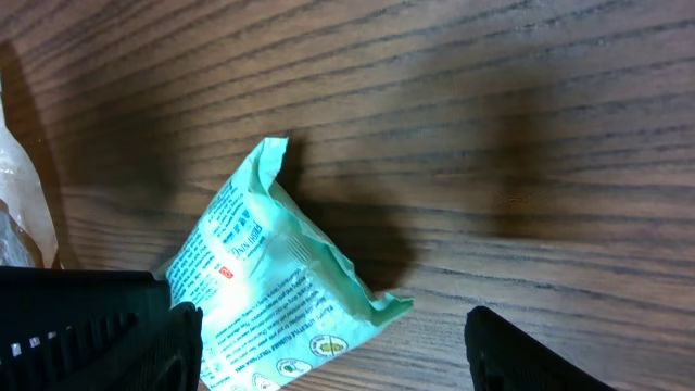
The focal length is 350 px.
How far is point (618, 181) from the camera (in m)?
0.10
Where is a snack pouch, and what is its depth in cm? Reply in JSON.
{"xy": [262, 270], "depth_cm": 11.9}
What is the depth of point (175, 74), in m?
0.14
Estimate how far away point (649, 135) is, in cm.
9.4
